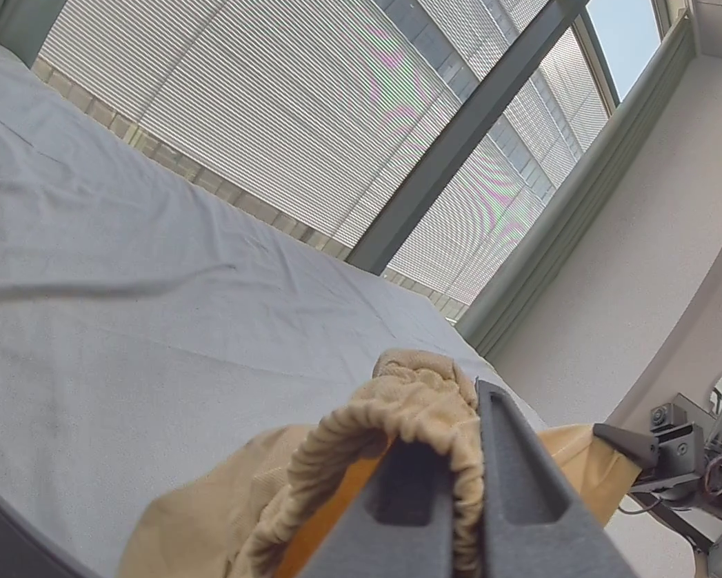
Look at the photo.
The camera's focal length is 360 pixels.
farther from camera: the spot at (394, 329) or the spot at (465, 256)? The spot at (465, 256)
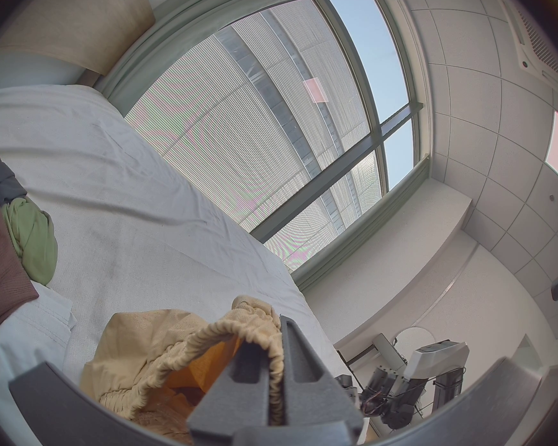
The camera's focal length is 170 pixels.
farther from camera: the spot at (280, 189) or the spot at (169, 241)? The spot at (280, 189)
